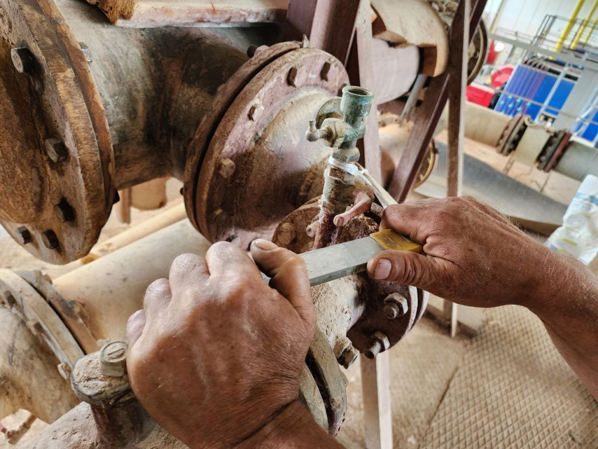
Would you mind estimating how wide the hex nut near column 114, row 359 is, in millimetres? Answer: 25 mm
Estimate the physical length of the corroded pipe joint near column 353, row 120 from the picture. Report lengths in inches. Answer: 3.0 in
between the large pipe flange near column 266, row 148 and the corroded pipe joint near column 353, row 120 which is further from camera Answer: the large pipe flange
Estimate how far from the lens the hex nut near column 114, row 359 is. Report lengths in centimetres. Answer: 32.8 cm
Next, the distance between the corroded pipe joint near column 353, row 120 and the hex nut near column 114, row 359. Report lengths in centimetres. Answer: 31.2 cm
